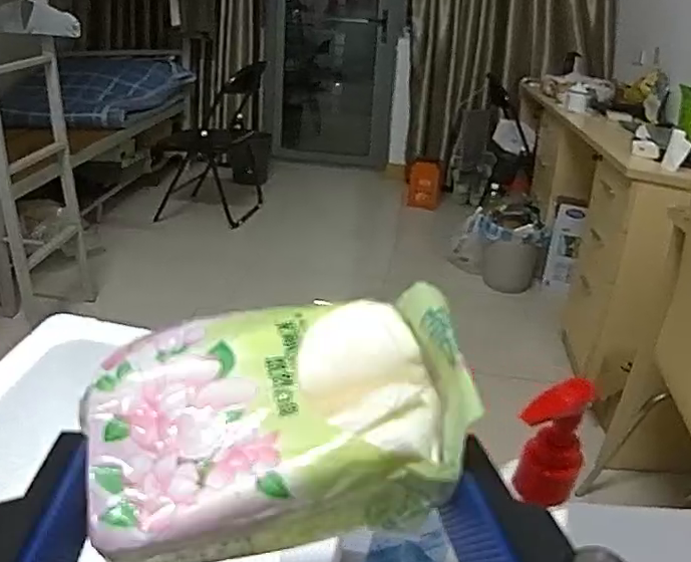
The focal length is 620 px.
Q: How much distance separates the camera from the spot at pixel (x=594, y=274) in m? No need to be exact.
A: Estimated at 1.85 metres.
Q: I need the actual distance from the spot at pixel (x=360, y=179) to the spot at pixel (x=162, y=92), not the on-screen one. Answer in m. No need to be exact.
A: It comes to 1.30 metres.
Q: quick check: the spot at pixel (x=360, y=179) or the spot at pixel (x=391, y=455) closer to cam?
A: Should be the spot at pixel (x=391, y=455).
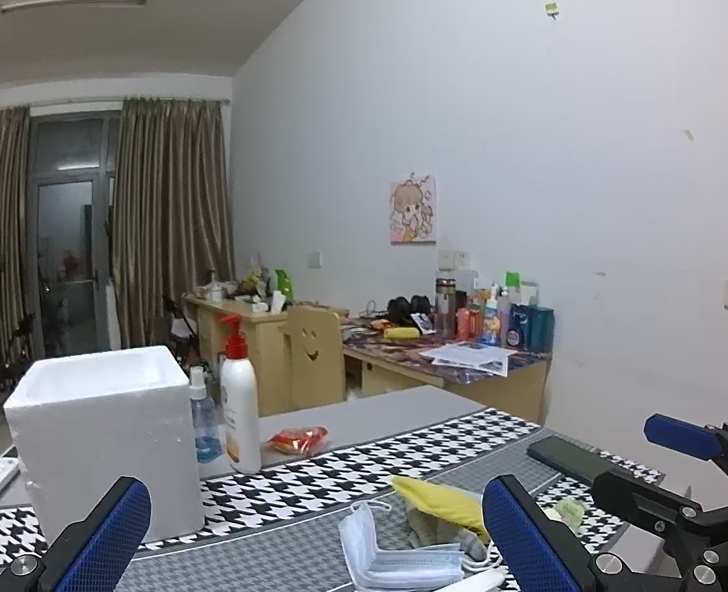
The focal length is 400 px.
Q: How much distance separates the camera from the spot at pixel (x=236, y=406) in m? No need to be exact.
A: Estimated at 0.44 metres.
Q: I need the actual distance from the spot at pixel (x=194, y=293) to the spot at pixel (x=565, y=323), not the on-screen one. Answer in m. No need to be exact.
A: It comes to 2.94 metres.
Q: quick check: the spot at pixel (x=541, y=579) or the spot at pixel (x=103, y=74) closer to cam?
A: Should be the spot at pixel (x=541, y=579).
